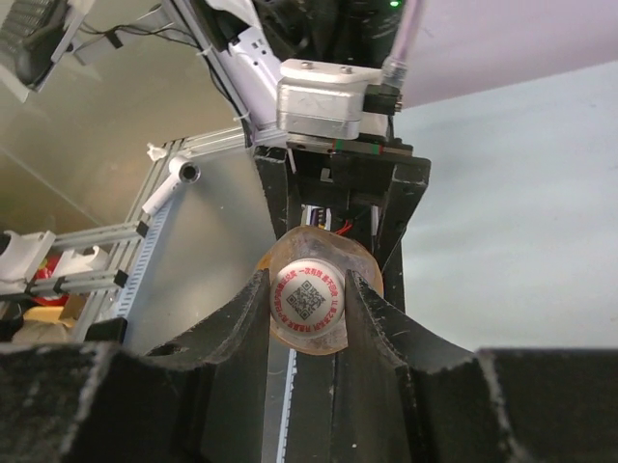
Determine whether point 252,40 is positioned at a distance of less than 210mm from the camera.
no
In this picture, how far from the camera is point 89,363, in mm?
~36mm
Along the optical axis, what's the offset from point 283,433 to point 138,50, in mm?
~779mm
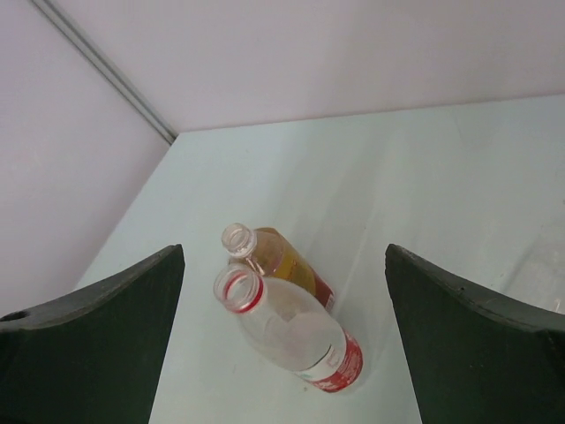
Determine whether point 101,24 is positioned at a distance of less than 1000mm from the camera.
yes
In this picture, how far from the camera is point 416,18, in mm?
~468mm
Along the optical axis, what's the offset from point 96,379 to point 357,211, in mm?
~413mm
